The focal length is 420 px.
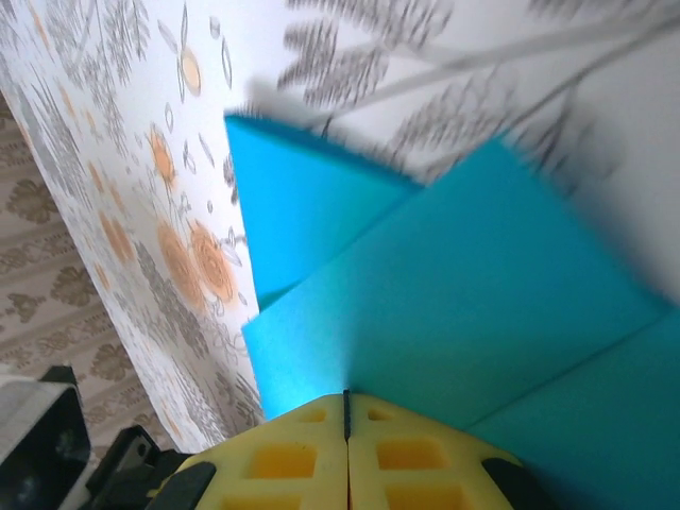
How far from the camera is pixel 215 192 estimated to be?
0.113 m

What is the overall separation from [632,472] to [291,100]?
7.2 cm

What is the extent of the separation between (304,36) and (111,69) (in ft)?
0.369

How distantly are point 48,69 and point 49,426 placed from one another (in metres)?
0.191

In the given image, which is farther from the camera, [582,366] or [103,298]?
[103,298]

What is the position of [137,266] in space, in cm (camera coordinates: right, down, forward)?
(-12.6, 0.7, 25.2)

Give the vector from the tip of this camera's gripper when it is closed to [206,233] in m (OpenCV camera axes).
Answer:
(-0.045, -0.042, 0.038)

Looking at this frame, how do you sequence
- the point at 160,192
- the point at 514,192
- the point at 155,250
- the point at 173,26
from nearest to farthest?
the point at 514,192, the point at 173,26, the point at 160,192, the point at 155,250

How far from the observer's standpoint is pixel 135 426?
0.213 meters

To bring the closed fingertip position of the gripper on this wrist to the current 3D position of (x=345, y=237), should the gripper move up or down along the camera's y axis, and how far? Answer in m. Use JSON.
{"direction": "up", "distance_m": 0.039}

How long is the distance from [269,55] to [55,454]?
0.163 metres

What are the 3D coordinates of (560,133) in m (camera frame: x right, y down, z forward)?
(0.021, -0.012, 0.040)

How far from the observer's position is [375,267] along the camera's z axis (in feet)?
0.224

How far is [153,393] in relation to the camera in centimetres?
55.3

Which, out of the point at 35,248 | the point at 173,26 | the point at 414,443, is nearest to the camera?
the point at 414,443

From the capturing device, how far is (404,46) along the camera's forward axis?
5.0 centimetres

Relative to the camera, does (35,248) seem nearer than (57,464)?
No

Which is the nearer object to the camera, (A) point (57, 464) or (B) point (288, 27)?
(B) point (288, 27)

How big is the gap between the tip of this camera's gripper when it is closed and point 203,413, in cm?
22.8

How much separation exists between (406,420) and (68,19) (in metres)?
0.187

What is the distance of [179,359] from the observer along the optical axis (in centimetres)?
27.4

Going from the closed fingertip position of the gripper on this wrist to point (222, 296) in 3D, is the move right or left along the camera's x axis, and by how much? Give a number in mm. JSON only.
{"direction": "left", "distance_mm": 43}

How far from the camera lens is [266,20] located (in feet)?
0.223

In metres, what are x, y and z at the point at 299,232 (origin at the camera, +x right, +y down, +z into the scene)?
(-0.008, -0.004, 0.080)

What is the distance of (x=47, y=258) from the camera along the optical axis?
2.067ft

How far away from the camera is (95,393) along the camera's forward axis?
67.7cm

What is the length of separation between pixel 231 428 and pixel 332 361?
0.175 meters
